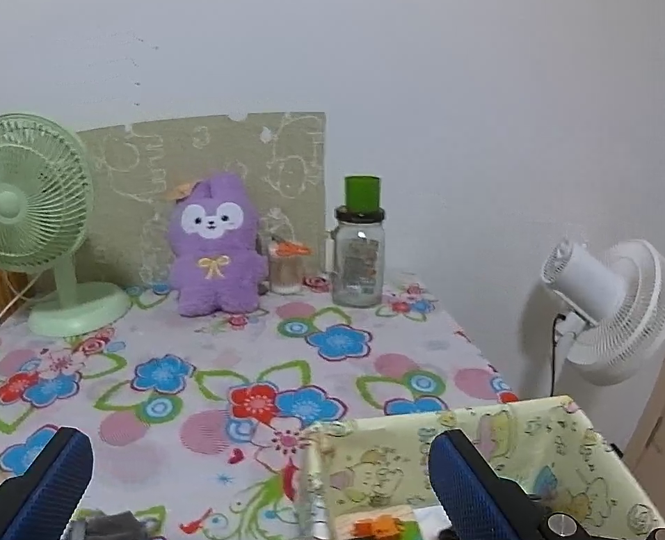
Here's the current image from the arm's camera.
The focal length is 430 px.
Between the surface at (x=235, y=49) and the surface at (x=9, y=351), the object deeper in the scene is the surface at (x=235, y=49).
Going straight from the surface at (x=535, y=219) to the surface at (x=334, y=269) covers 46.1 cm.
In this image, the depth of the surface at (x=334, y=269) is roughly 64.4 cm.
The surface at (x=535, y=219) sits 80.9 cm from the camera.
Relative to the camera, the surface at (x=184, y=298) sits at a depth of 59.0 cm.
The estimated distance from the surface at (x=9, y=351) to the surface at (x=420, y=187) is 71.7 cm.
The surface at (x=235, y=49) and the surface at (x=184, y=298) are 40.8 cm apart.
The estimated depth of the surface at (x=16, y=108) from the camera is 55.9 cm.
